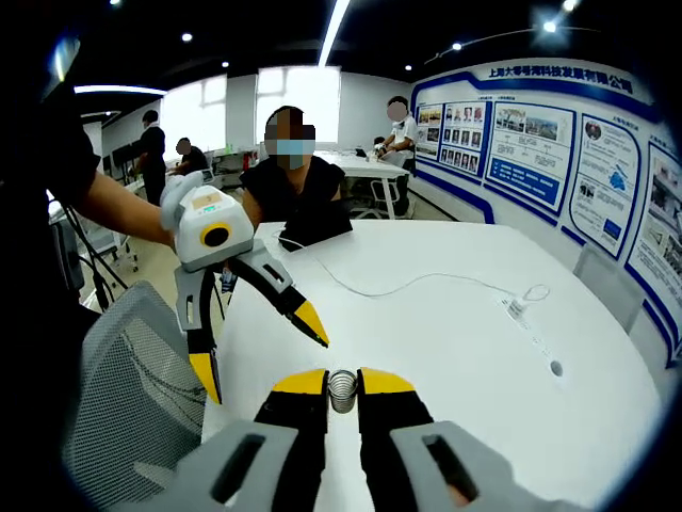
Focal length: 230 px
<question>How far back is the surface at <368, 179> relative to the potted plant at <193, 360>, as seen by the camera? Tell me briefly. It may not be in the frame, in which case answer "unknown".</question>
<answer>unknown</answer>
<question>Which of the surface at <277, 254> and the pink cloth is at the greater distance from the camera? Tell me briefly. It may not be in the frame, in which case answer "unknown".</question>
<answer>unknown</answer>
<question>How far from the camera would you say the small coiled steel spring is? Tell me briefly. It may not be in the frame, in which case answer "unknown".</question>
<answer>The distance from the camera to the small coiled steel spring is 0.10 m.</answer>
